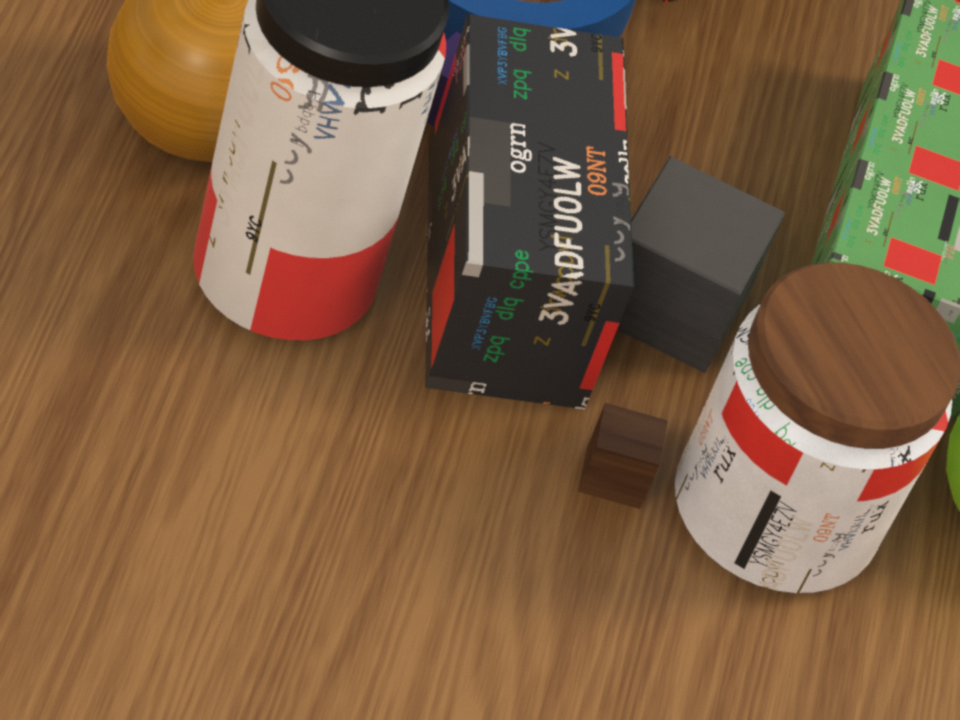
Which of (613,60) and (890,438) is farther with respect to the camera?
(613,60)

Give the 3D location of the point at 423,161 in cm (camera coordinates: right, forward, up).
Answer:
(-2.2, 112.3, 7.7)

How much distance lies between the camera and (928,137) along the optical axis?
3.632 feet

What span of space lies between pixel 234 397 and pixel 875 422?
23.2 cm

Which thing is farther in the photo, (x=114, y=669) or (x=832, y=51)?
(x=832, y=51)

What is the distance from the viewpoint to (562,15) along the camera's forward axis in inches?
45.49

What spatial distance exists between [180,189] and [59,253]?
5.8cm

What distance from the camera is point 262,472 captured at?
1.014 meters

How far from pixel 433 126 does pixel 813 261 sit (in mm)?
158

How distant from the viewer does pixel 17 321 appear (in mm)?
1032

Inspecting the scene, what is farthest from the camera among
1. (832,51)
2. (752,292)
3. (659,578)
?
(832,51)

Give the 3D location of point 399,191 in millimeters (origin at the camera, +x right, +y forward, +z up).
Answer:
(-28, 1008, 59)

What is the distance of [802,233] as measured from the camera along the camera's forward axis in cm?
114.3

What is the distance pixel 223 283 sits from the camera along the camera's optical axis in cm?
103.6

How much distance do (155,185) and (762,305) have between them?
0.815 ft

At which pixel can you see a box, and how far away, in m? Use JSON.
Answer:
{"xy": [528, 214], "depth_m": 1.017}

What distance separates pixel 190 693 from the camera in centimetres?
95.1

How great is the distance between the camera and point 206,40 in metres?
1.046
